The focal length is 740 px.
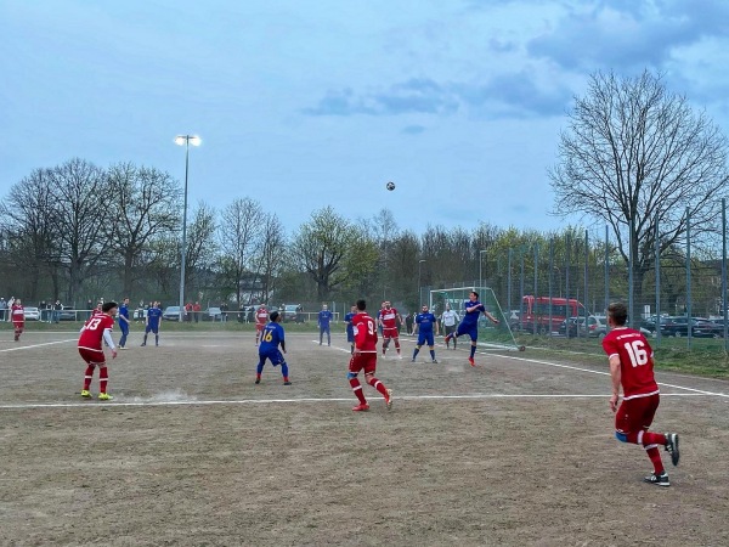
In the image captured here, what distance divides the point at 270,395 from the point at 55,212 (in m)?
53.6

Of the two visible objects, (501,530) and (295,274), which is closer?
(501,530)

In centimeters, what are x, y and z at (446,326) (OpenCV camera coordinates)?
(367, 236, 3294)

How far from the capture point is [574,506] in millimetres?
6219

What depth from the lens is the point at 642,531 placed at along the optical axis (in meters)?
5.52

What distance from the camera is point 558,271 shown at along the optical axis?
2952cm

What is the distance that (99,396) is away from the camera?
520 inches

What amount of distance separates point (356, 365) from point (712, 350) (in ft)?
43.8

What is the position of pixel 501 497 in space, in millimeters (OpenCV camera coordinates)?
(1202, 1971, 6473)

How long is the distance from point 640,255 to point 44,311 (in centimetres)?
4590

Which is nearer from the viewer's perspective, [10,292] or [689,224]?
[689,224]

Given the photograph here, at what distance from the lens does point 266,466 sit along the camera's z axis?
7.72m

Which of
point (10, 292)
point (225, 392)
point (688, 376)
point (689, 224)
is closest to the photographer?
point (225, 392)

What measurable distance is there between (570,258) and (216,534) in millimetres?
24939

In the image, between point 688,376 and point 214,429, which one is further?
point 688,376

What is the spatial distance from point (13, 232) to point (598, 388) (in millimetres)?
56854

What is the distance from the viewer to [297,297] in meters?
69.4

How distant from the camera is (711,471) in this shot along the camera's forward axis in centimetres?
758

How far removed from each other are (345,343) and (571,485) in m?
30.5

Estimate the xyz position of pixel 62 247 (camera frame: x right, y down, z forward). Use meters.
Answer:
(-25.30, -2.19, 61.69)

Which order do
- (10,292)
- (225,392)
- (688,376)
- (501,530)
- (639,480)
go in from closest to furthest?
1. (501,530)
2. (639,480)
3. (225,392)
4. (688,376)
5. (10,292)

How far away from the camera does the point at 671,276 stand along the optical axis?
2250cm

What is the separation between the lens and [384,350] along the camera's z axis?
2516 centimetres
